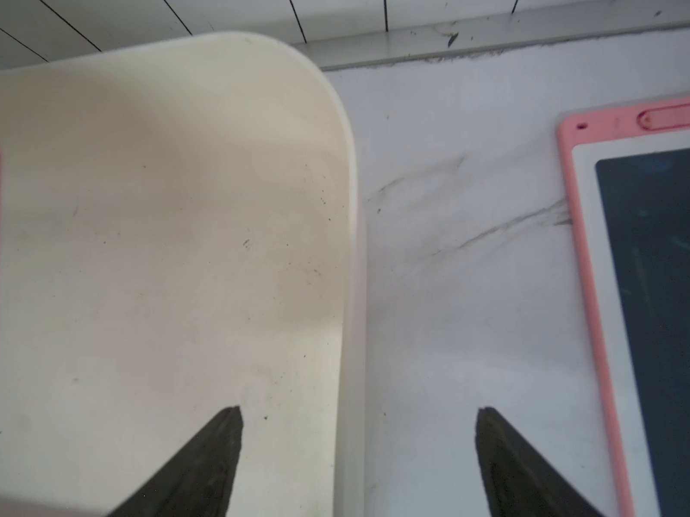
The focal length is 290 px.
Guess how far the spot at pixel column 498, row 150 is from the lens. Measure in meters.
0.143 m
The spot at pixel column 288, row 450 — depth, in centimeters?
13.1 cm
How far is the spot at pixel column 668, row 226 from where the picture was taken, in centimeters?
11.9 cm
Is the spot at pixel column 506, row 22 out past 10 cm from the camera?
Yes
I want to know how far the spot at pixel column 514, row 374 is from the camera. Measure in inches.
5.0 in
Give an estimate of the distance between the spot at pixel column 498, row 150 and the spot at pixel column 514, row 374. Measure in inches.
4.0 in
